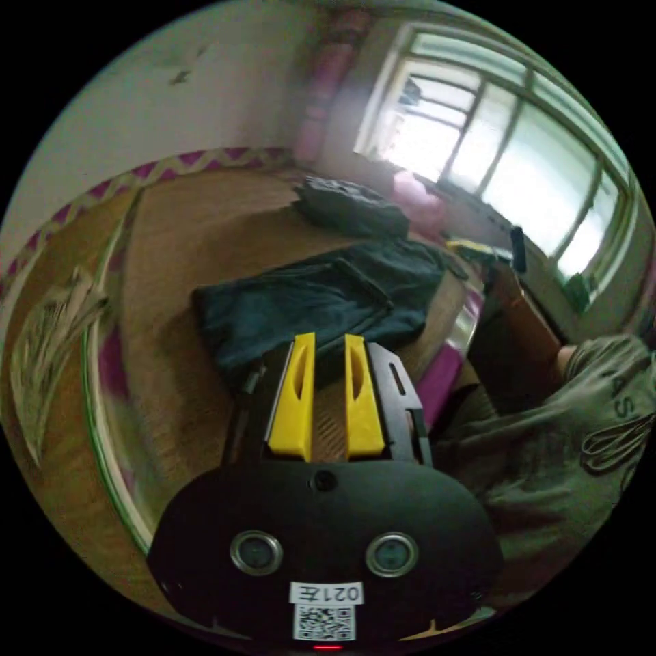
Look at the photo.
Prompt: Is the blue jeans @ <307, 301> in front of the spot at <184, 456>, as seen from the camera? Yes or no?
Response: No

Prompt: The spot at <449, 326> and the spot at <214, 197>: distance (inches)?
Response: About 39.0 in

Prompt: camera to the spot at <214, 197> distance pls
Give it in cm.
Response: About 61.2 cm

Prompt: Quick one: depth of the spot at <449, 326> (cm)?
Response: About 41.8 cm

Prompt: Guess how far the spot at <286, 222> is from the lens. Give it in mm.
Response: About 551 mm

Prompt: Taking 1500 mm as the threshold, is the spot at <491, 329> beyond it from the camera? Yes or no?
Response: No

